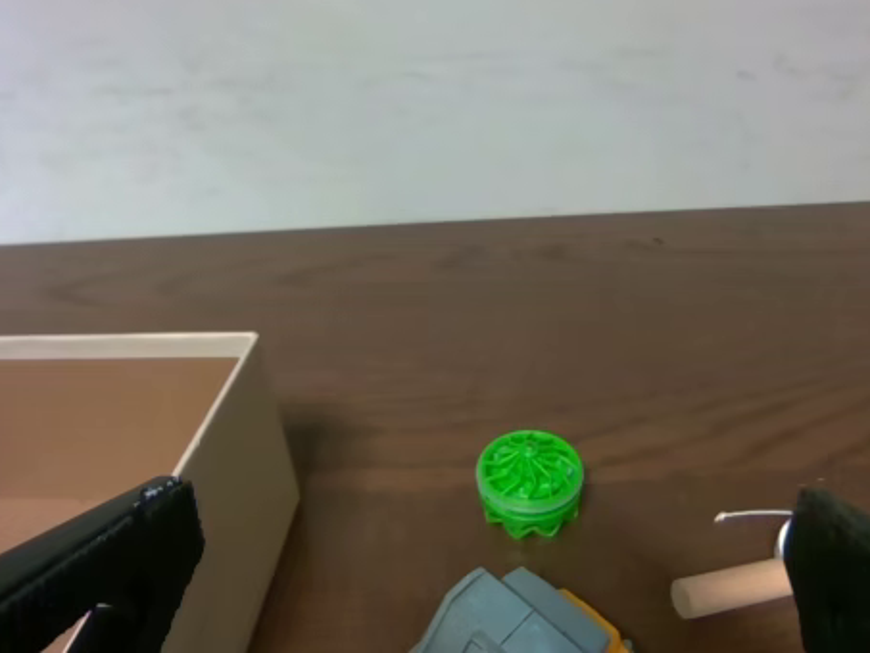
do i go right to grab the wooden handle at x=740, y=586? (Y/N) Y.
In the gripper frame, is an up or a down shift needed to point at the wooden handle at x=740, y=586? down
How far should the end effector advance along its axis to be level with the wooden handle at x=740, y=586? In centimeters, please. 11.2
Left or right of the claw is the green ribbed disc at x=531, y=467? right
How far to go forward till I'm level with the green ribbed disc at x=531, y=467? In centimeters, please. 16.6
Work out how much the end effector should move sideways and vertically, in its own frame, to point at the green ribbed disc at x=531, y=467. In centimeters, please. 2.1 right, then 12.3 down
